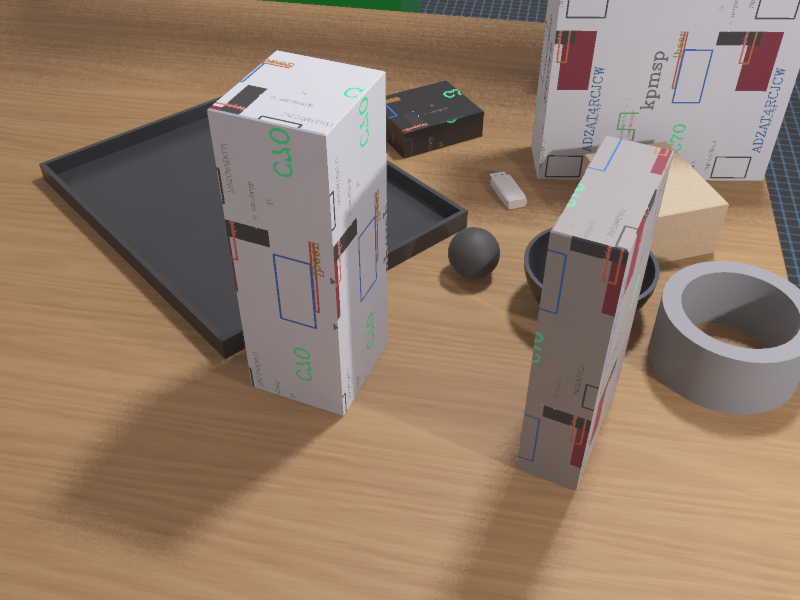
The spot at pixel 768,135 and the ball @ 473,253 sit about 30 cm from each other.
The plug @ 508,190 and the box @ 430,119 sit about 11 cm from each other.
The spot at pixel 652,302 and the spot at pixel 678,18 sit about 22 cm from each other.
The spot at pixel 80,253 and the spot at pixel 333,327 sit about 29 cm from each other.
The spot at pixel 664,309 and the spot at pixel 225,296 sit about 32 cm from each other.
Of the two, the ball @ 473,253 and the box @ 430,119, the farther is the box.
When the spot at pixel 664,309 and the plug @ 508,190 are compared by camera distance, the farther is the plug @ 508,190.
Checking the spot at pixel 333,327 against the spot at pixel 225,296, the one with less depth is the spot at pixel 333,327.
